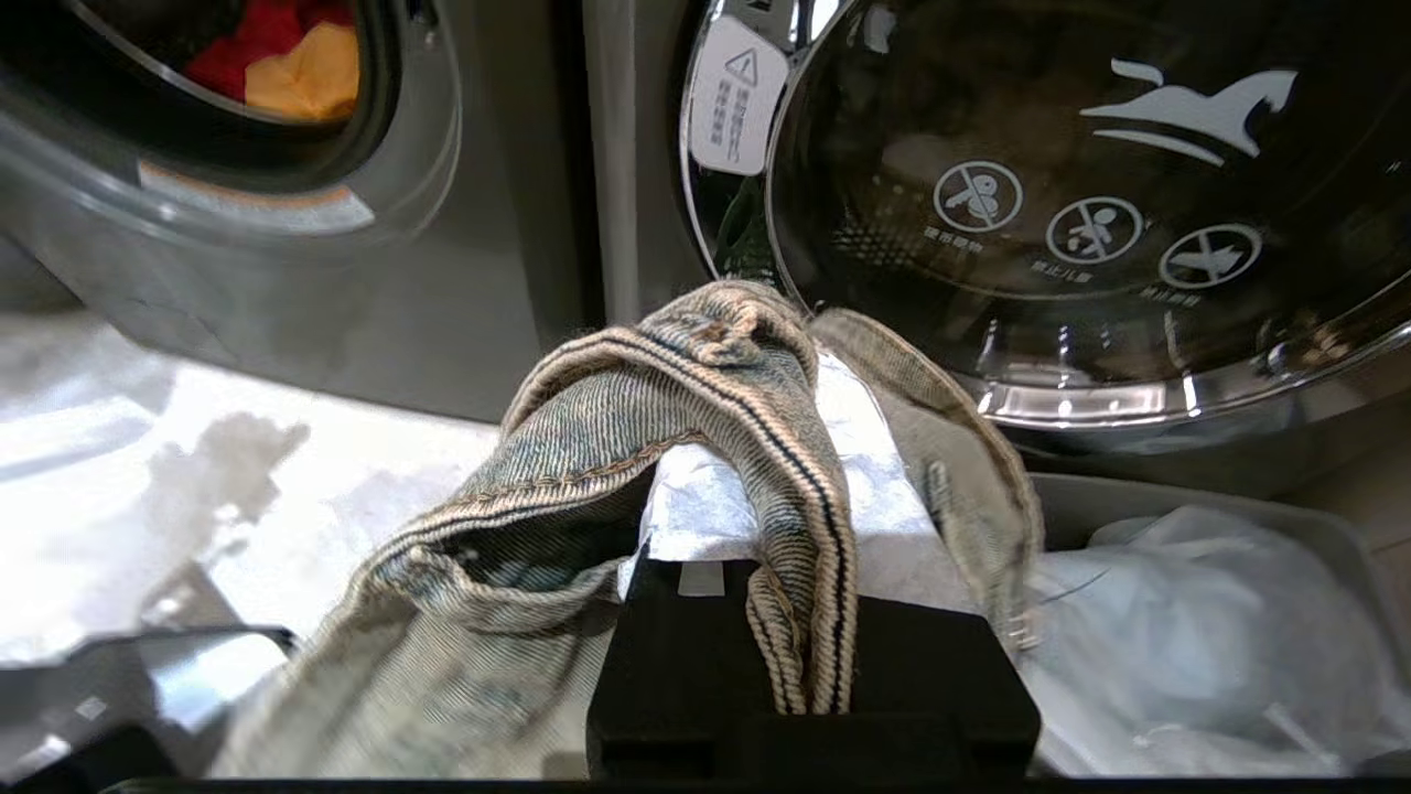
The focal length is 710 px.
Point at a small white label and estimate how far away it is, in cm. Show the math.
Location: (742, 67)
Opposite edges: (691, 85), (775, 105)
Span in the image = √((775 - 691)² + (105 - 85)²) = 86 px
True span ≈ 5.2 cm
Distance = focal length · true span / span in the image = 710 · 5.2 / 86 = 42.9 cm
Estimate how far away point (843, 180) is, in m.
0.46
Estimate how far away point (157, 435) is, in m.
0.90
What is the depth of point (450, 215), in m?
0.61
